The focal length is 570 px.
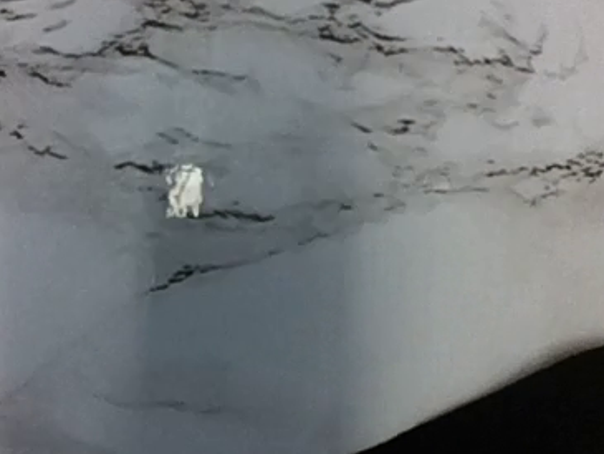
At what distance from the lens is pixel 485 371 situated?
108 mm

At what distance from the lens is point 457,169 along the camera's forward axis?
10.9 centimetres

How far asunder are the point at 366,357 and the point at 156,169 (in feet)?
0.170

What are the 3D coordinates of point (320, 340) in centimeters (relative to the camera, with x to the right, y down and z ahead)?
(0.3, 2.1, 10.3)

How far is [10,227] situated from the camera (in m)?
0.096

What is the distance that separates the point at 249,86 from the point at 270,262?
3.3 centimetres

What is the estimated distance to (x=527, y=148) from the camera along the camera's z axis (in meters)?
0.112

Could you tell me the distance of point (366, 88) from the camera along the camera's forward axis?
108 mm

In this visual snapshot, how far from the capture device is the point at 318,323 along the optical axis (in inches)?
4.06

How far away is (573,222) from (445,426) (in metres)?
0.050

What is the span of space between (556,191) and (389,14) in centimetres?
5.1

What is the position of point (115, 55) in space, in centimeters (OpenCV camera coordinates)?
(-3.5, -3.2, 10.1)

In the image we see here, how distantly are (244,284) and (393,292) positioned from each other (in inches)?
1.09

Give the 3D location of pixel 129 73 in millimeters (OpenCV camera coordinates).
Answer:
(-32, -29, 101)

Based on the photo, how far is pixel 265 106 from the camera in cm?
10.4

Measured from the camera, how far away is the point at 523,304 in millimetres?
110

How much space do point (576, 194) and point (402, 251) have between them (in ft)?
0.139

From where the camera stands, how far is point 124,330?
0.098 m
